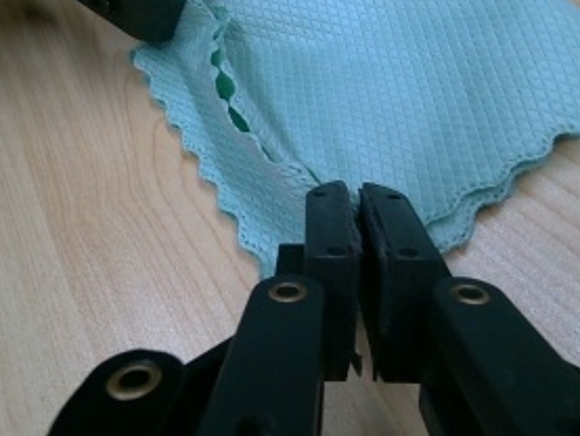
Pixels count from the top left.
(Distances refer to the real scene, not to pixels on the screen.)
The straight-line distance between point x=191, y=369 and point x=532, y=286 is 8.2 cm.
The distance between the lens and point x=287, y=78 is 14.3 cm.
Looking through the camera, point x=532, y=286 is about 10.4 cm away.
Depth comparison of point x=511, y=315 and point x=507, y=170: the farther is point x=507, y=170.
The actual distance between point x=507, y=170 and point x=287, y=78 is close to 7.2 cm.
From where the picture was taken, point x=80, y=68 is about 18.0 cm away.
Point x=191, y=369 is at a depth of 6.2 cm.
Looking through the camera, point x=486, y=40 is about 13.2 cm away.
